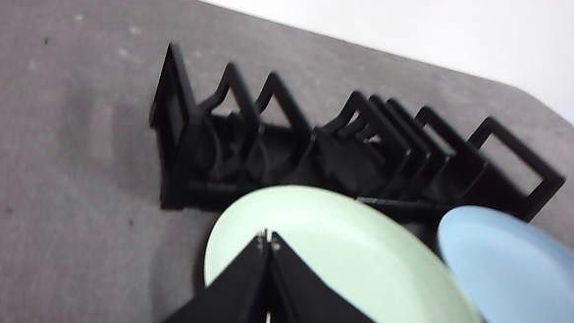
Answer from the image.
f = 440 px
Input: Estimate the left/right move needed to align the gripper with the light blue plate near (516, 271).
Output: Close to 23.3 cm to the right.
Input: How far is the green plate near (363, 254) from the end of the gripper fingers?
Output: approx 24.7 cm
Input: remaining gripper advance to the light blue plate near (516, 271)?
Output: 24.0 cm in the pointing direction.
